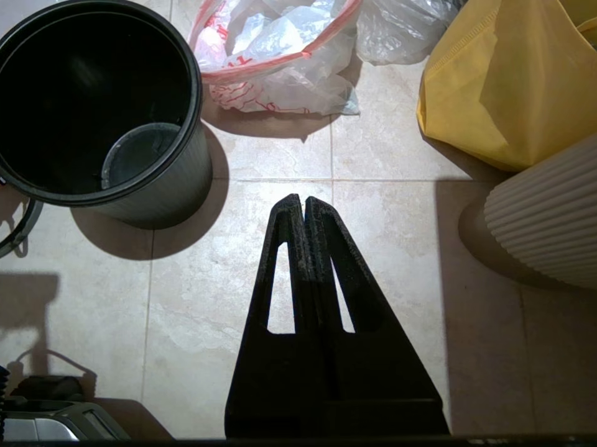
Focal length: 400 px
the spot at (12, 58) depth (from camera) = 17.9 inches
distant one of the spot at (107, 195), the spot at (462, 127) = the spot at (462, 127)
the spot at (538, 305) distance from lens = 26.8 inches
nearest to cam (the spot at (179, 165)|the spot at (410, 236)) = the spot at (179, 165)
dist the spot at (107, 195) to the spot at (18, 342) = 16.0 inches
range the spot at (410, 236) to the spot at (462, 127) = 7.6 inches
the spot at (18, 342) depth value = 24.5 inches
